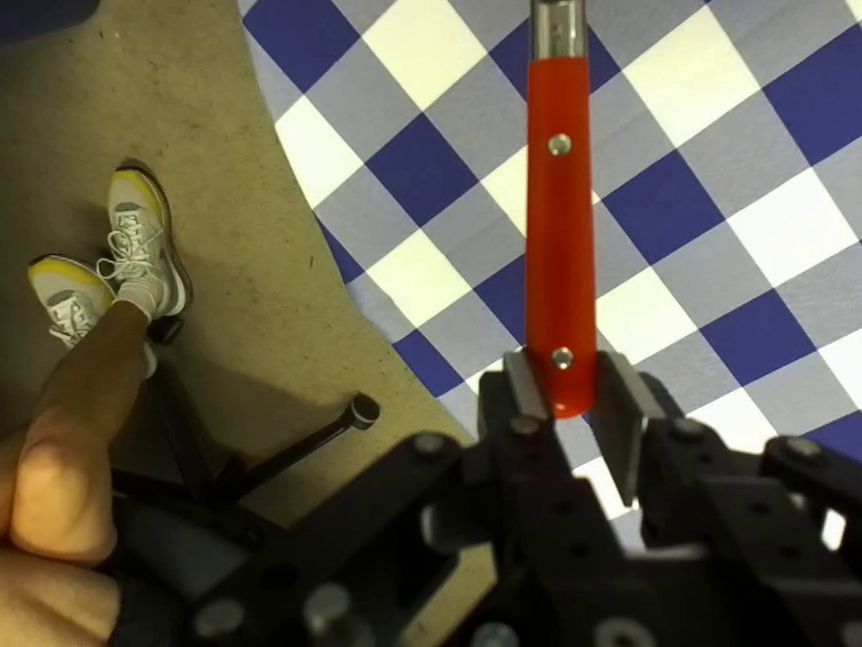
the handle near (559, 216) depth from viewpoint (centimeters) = 16
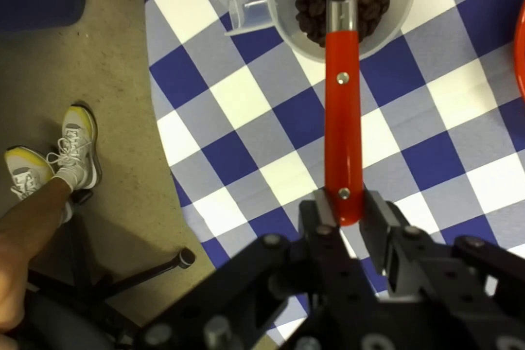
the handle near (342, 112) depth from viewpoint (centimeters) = 16
